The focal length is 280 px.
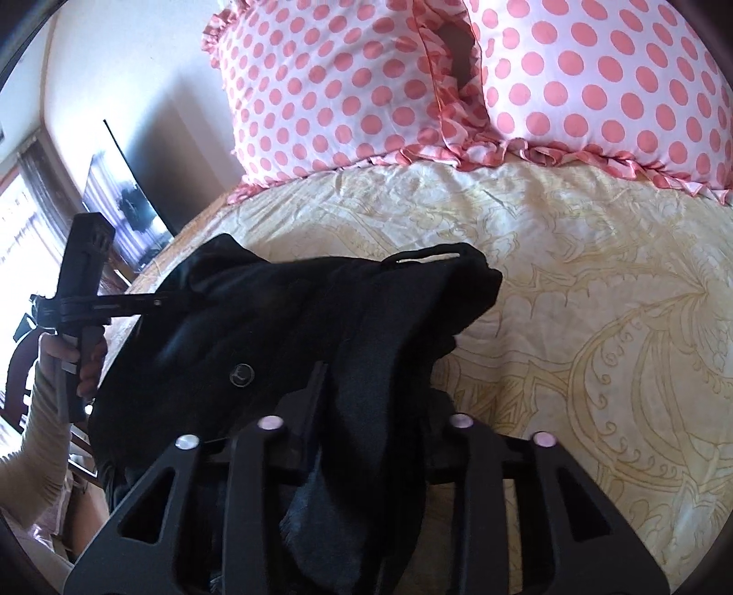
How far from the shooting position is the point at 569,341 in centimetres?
11.4

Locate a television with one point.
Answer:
(123,196)

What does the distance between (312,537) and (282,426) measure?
1.85 inches

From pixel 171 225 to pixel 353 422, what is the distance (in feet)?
3.43

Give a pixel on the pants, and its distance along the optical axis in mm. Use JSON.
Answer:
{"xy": [320, 311], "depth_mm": 148}

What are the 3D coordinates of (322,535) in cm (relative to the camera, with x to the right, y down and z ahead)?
(-1.5, 8.2, 7.1)

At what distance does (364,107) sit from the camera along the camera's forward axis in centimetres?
31.0

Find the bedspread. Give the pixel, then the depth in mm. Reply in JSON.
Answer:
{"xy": [595, 321], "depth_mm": 113}

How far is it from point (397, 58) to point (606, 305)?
355 mm

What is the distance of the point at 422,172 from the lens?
0.29 meters

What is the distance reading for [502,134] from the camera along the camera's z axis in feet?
0.87

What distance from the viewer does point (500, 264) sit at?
165 mm

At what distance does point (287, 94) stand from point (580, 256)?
1.429ft

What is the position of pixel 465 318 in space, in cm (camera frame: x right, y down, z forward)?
(4.3, 0.9, 11.8)

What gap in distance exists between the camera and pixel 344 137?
0.35 meters

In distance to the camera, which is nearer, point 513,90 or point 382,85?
point 513,90

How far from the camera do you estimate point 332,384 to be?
110 millimetres

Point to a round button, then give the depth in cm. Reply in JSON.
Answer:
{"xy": [241, 376], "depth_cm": 14.1}

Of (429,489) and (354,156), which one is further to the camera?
(354,156)

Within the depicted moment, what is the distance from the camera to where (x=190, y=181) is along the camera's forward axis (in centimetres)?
79.6

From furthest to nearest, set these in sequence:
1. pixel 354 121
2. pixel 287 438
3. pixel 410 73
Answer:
pixel 354 121, pixel 410 73, pixel 287 438
